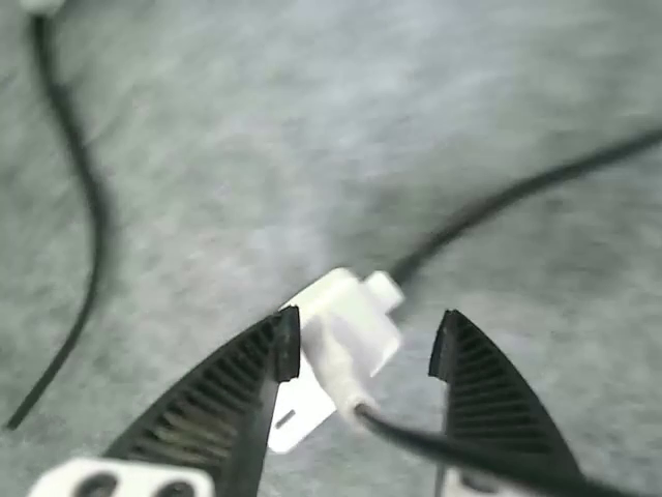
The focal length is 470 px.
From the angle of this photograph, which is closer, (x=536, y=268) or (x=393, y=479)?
(x=536, y=268)

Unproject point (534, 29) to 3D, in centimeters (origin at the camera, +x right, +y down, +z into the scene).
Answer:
(5.1, -5.8, 12.4)

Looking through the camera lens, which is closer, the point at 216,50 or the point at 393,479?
the point at 216,50

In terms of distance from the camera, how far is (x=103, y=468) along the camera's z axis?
7.2 cm

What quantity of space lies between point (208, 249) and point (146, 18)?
6.6 centimetres

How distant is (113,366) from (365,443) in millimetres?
89

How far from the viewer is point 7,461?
0.17 metres

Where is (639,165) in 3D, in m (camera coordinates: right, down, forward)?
(0.085, -0.024, 0.133)

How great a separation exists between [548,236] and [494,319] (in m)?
0.03

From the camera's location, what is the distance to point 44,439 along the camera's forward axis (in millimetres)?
165

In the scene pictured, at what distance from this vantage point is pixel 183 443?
8.2 centimetres

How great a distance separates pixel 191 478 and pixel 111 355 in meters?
0.10

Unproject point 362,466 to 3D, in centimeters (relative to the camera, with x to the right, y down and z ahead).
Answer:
(0.8, 7.6, 16.4)

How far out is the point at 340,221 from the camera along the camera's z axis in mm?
140

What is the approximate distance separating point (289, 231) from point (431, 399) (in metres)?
0.07

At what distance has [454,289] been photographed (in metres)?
0.14

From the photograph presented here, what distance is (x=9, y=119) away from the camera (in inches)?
5.32

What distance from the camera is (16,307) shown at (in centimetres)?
15.1

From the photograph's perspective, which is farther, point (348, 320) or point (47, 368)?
point (47, 368)

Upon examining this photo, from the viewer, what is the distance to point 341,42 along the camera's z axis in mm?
127
